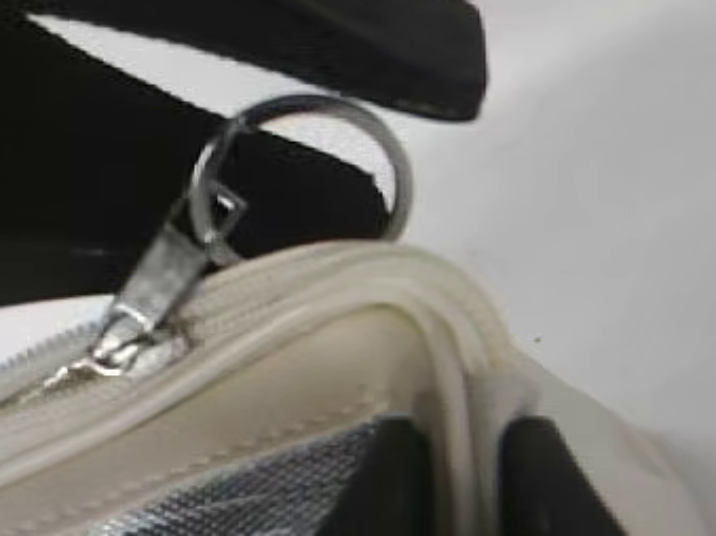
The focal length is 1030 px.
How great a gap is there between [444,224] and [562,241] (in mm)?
30

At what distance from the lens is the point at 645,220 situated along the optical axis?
208mm

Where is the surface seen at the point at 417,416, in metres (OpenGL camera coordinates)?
(0.007, -0.018, -0.122)

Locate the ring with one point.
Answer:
(317, 144)

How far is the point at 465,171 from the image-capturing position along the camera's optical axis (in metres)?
0.236

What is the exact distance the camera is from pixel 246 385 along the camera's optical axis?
147mm

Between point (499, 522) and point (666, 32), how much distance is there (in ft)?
0.490

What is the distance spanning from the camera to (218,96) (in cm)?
29.9

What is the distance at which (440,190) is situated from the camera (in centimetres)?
23.9

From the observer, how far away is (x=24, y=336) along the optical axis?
0.324 metres

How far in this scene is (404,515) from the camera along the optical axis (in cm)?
9.5

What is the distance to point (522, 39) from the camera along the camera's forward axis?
0.238m

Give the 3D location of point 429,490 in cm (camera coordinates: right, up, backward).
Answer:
(0.7, -2.2, -10.3)
